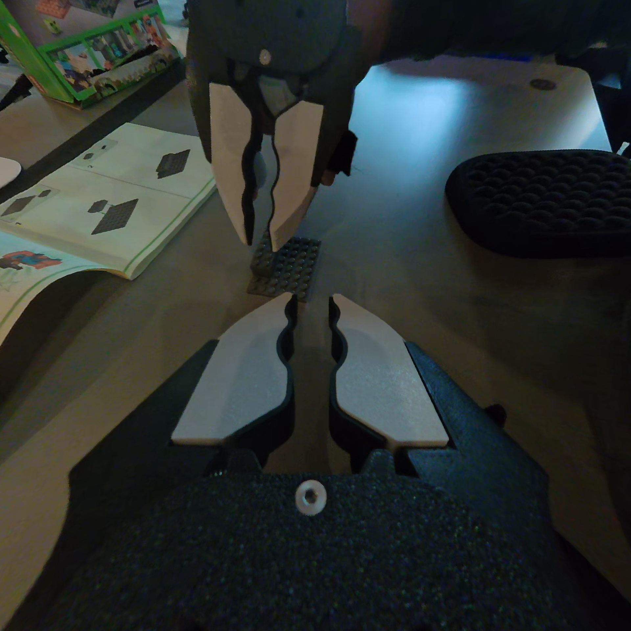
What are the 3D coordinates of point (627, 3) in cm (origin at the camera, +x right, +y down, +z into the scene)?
(20.1, -20.1, 17.0)

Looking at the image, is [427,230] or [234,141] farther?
[427,230]

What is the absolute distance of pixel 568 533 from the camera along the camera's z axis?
13.6 cm

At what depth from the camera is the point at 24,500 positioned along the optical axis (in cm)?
14.6

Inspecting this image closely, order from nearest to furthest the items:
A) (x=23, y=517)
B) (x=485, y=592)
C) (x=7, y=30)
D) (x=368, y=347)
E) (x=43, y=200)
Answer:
(x=485, y=592)
(x=368, y=347)
(x=23, y=517)
(x=43, y=200)
(x=7, y=30)

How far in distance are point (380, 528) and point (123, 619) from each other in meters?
0.039

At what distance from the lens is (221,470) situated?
63 mm

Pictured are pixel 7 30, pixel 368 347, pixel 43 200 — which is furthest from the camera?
pixel 7 30

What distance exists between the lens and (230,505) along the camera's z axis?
0.048 metres

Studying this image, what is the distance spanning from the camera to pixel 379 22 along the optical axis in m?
0.165

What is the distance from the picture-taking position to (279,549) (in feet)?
0.140

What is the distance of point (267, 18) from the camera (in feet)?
0.420

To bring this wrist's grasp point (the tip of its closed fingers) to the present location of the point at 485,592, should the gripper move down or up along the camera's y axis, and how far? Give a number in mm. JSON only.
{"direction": "down", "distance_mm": 50}

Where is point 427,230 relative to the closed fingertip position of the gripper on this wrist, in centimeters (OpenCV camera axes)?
(10.3, -6.9, 9.8)

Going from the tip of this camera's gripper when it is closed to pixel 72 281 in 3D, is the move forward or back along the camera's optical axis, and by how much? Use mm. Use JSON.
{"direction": "forward", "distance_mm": 75}

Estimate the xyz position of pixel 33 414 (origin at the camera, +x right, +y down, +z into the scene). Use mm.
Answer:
(-179, 63, 168)

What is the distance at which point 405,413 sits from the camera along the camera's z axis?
70 mm

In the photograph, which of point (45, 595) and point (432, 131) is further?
point (432, 131)

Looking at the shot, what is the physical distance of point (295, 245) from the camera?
0.231 metres

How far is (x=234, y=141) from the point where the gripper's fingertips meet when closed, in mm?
109

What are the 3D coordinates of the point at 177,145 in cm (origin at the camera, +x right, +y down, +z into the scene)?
(-16.2, -20.1, 31.2)

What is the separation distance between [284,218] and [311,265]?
5.2cm

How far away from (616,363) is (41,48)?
0.644m

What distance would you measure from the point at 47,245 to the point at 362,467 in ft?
1.031

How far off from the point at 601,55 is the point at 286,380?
1058mm

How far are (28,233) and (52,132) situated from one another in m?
0.200

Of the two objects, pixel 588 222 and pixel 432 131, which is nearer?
pixel 588 222
